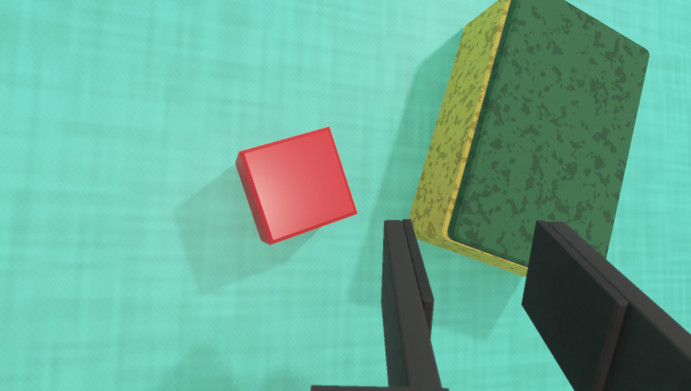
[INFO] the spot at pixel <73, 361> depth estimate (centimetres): 13
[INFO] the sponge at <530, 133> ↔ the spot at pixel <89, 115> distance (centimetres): 15
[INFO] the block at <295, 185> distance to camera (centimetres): 12
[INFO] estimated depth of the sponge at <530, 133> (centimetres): 14
